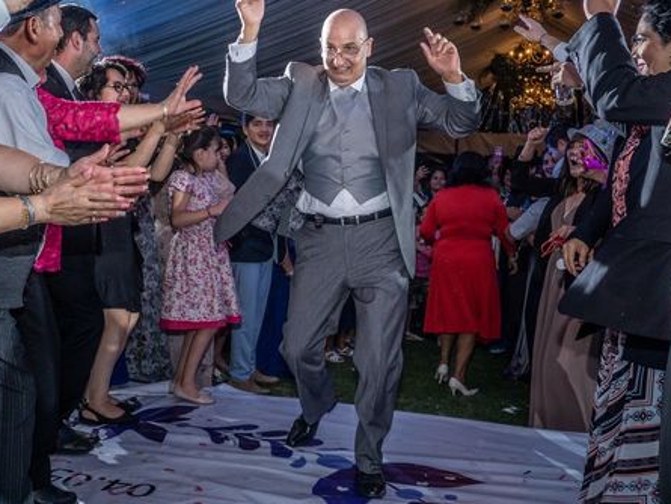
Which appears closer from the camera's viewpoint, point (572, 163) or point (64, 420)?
point (64, 420)

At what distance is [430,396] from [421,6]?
5.00m

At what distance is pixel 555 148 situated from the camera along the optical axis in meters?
6.02

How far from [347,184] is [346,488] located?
1.15 metres

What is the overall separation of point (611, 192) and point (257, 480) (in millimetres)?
1655

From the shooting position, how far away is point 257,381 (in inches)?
213

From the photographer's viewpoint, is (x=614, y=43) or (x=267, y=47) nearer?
(x=614, y=43)

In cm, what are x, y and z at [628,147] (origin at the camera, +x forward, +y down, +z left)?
(248, -31, -86)

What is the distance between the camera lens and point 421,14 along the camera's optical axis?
918cm

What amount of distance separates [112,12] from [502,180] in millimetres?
5089

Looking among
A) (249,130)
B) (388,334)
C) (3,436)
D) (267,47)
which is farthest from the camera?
(267,47)

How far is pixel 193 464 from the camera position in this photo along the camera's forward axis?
3364mm

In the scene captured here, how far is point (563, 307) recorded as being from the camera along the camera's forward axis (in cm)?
228

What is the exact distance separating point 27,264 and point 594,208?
5.62ft

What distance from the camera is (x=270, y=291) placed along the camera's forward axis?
5.76 meters

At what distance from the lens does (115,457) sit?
135 inches

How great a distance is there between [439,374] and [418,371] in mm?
425

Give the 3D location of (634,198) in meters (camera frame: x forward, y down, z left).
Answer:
(2.32, -0.15, -0.81)

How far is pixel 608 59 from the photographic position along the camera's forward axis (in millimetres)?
2097

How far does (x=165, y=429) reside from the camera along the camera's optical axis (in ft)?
12.7

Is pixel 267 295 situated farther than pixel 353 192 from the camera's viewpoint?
Yes

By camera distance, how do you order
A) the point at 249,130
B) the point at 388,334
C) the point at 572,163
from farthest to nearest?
the point at 249,130, the point at 572,163, the point at 388,334

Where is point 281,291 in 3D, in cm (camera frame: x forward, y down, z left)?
(574, 27, 37)
